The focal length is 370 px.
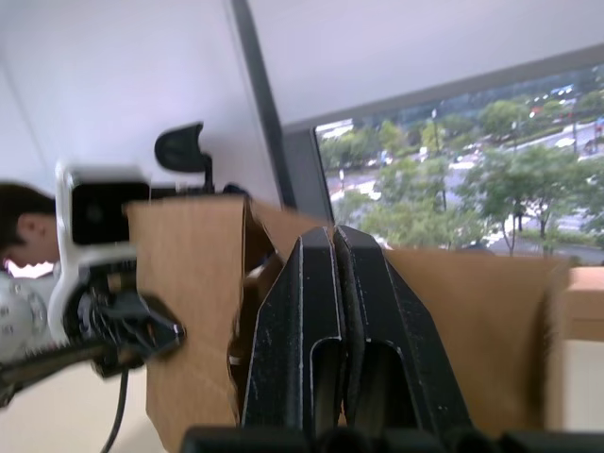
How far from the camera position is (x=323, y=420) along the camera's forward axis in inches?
2.46

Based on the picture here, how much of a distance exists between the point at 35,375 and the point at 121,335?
0.042 meters

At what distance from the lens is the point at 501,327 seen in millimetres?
81

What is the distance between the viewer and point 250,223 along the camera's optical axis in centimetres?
10.8

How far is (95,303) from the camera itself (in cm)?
19.0

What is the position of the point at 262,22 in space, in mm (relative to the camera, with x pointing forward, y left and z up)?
(1089, 118, 600)

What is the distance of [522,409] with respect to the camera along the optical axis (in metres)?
0.076

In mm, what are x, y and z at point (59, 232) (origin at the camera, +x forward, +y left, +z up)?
(203, 135, -5)

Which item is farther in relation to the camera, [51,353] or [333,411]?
[51,353]

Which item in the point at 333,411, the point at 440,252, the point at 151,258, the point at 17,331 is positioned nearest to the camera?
the point at 333,411

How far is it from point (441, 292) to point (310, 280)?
0.036m

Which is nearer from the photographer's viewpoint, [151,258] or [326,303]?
[326,303]

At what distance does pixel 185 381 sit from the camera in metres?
0.146

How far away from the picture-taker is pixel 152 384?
0.585 feet

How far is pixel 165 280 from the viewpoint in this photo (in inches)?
6.24

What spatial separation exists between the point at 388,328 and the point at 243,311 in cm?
6.0

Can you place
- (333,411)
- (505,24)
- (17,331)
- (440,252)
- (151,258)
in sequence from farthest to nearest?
(505,24)
(17,331)
(151,258)
(440,252)
(333,411)

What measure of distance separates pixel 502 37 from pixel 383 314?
99.3cm

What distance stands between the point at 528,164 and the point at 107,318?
1.068m

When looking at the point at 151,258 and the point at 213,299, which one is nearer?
the point at 213,299

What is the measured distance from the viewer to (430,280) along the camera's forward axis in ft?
0.293

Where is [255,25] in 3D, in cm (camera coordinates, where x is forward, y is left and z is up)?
(110.1, 14.2, 59.5)
